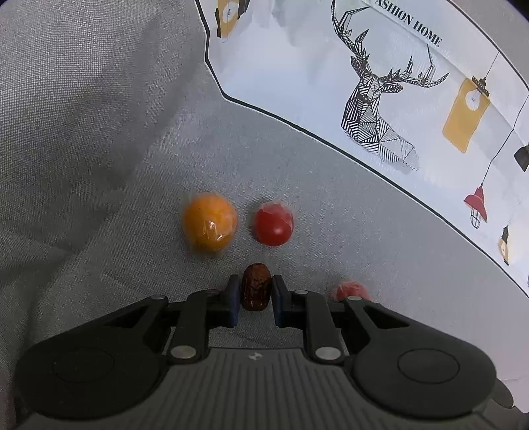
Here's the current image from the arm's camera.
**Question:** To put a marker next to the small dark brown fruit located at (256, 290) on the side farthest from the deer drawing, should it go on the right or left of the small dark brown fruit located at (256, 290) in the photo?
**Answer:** Left.

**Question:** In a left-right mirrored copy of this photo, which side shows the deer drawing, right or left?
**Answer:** Left.

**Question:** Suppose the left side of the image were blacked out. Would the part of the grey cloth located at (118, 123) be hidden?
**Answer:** Yes.

